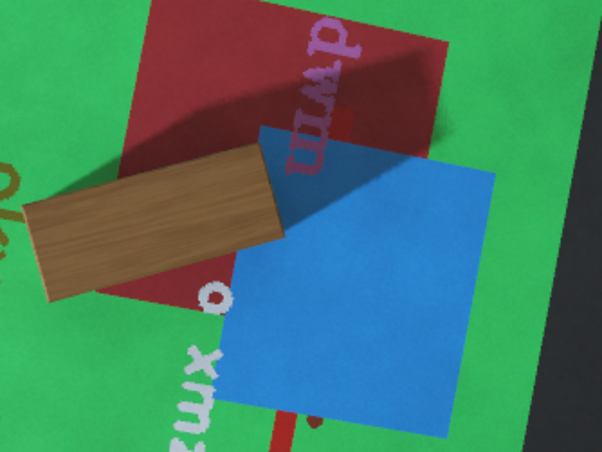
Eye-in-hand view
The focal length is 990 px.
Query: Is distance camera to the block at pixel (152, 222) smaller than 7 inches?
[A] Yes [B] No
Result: B
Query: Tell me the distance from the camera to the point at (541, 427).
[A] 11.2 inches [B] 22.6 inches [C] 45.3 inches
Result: A
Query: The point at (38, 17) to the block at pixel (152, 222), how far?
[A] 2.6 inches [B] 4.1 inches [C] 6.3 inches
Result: A
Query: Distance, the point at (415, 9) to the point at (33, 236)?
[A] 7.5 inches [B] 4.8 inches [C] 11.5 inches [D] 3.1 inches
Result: B
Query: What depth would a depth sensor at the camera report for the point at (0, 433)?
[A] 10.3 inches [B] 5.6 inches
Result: A
